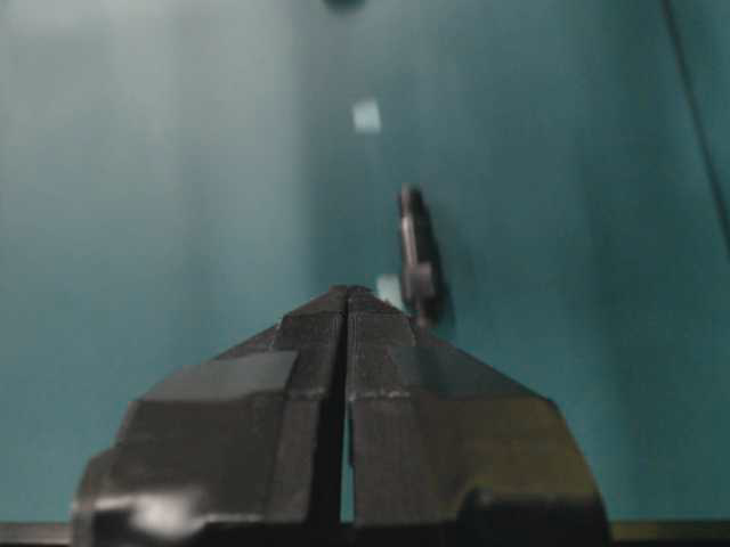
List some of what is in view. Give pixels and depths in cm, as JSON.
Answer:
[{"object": "shaft", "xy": [416, 252], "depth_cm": 32.1}]

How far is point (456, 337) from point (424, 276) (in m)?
0.03

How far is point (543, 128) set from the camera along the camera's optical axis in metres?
0.33

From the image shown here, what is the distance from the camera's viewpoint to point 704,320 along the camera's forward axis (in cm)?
31.0

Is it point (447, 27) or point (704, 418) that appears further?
point (447, 27)

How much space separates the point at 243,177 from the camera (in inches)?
13.46

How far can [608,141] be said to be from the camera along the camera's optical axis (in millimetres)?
328

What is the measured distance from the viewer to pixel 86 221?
13.58 inches

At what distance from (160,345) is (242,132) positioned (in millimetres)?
106

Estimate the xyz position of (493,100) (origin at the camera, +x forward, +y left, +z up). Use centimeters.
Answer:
(33.9, -6.1, 8.4)

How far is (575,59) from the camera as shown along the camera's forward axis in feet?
1.12

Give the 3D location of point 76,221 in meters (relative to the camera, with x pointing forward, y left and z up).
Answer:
(0.345, 0.132, 0.029)

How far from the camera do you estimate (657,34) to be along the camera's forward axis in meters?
0.34

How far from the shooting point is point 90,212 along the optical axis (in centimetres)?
34.6

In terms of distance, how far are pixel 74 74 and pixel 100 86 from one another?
1.6cm

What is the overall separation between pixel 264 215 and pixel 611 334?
16.0cm
